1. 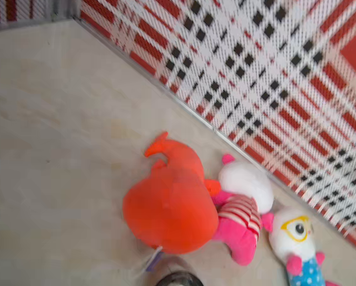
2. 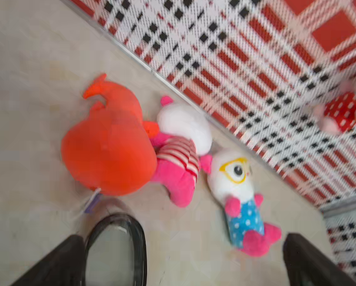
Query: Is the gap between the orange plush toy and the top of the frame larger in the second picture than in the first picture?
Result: No.
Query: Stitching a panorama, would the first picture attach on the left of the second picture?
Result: Yes.
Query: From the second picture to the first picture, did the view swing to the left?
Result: Yes.
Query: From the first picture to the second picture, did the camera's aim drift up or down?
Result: Down.
